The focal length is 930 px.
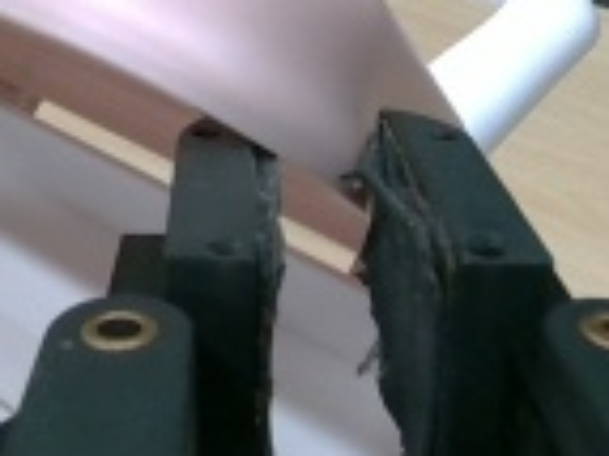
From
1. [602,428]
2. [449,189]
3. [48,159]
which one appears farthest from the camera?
[48,159]

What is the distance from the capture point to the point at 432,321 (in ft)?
0.26

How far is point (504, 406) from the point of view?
3.14 inches

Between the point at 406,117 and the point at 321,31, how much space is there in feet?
0.05

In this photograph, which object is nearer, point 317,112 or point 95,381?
point 95,381

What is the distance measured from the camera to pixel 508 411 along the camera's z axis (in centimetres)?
8.0

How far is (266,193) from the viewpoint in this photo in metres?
0.09

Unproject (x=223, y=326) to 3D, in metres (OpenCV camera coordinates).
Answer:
(-0.007, 0.008, 0.077)

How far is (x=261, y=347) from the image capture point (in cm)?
7.9

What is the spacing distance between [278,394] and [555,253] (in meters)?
0.22

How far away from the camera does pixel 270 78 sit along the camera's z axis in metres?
0.09

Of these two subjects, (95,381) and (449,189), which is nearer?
(95,381)

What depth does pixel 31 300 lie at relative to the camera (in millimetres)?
266

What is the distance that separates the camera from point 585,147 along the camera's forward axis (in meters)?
0.47

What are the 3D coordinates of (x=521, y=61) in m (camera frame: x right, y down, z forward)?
(0.048, -0.038, 0.210)

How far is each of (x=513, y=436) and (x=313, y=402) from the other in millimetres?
164

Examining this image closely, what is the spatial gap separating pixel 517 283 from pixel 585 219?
380 millimetres

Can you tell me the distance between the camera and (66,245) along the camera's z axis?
28.2 centimetres

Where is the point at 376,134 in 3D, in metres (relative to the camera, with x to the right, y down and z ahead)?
(0.008, -0.011, 0.105)

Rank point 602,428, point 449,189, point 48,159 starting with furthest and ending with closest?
point 48,159 > point 449,189 > point 602,428

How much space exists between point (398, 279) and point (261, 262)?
0.053 ft
